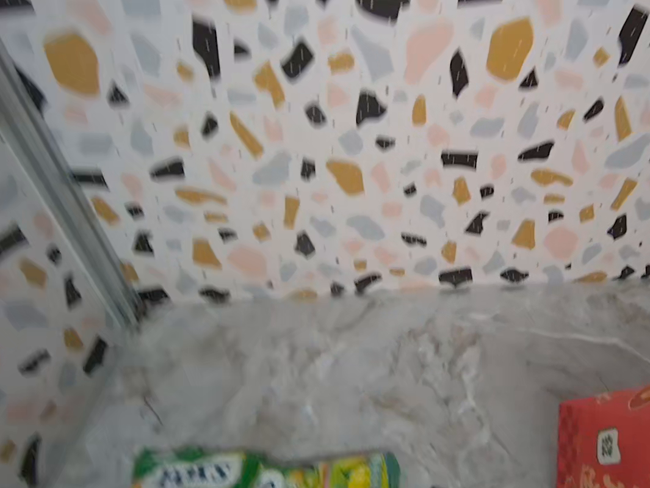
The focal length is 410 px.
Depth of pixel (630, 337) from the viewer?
503 mm
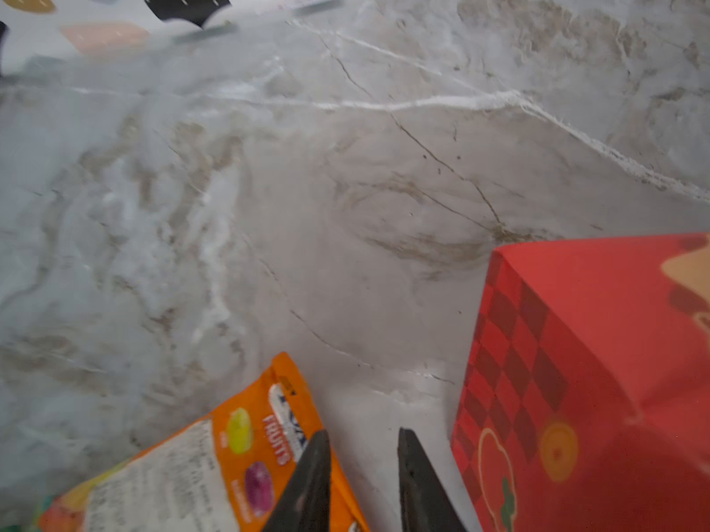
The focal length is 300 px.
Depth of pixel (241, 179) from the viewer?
201 mm
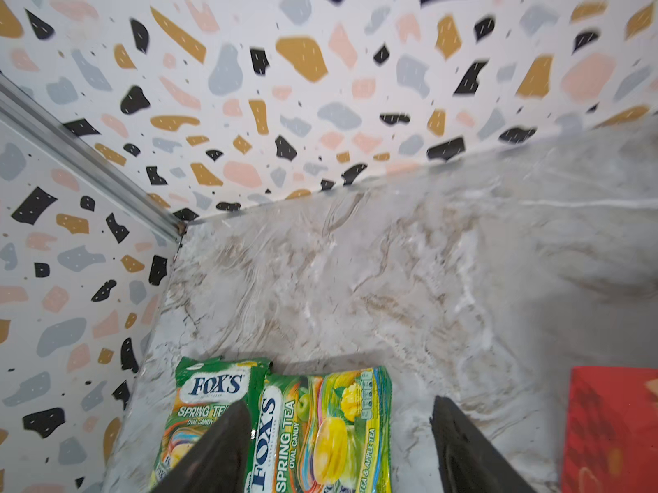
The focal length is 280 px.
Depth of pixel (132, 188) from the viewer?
500 mm
